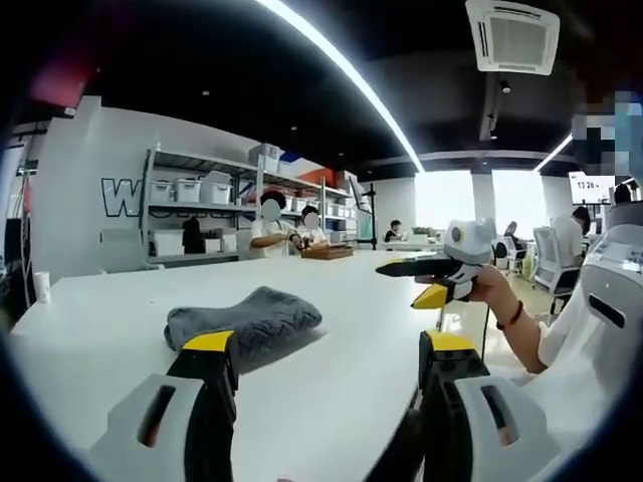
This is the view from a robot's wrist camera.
Compute the depth of pixel 437,147 in camera coordinates. Tell me briefly.
Answer:
4.06 m, roughly.
Say whether pixel 354,420 is located less than 0.098 m from the camera that shot this.
Answer:
Nope
What distance is there between pixel 352,415 and pixel 282,173? Tell me briefly.
Answer:
3.34 m or so.
i need the depth for pixel 406,95
Tell me briefly.
Answer:
2.43 m.
